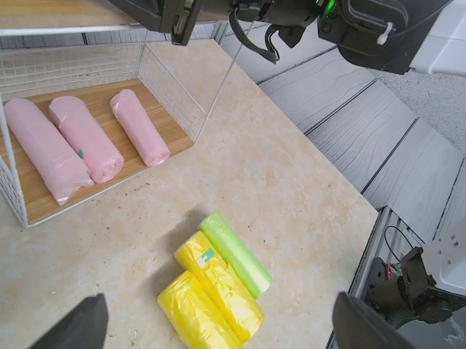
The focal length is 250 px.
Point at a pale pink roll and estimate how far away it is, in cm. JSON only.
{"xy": [61, 168], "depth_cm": 30.4}
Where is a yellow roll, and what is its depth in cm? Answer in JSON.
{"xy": [198, 321], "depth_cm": 28.5}
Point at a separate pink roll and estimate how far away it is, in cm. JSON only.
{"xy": [131, 115], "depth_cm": 40.6}
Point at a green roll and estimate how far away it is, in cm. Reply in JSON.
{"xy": [235, 253], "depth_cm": 35.5}
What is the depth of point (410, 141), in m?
0.637
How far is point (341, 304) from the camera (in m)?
0.088
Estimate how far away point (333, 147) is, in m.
0.742
